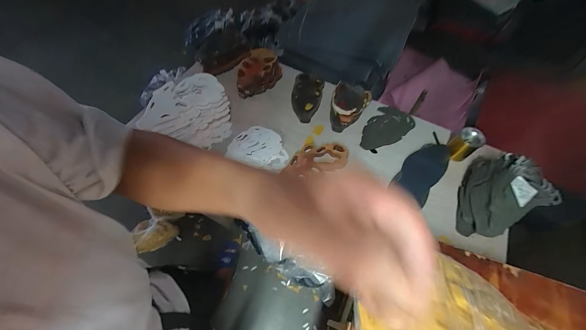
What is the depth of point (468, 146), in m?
0.765
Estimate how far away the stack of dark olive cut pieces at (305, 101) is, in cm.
95.7
